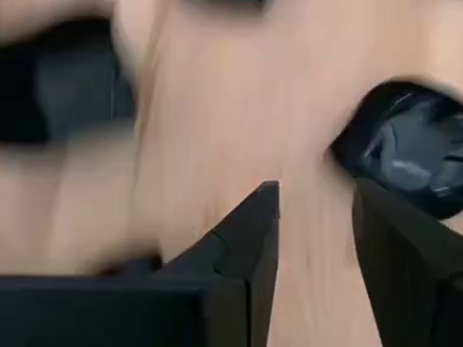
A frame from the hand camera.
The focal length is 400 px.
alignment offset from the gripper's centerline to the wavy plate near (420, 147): 8 centimeters right and 4 centimeters down.
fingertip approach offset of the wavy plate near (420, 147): 13 centimeters.
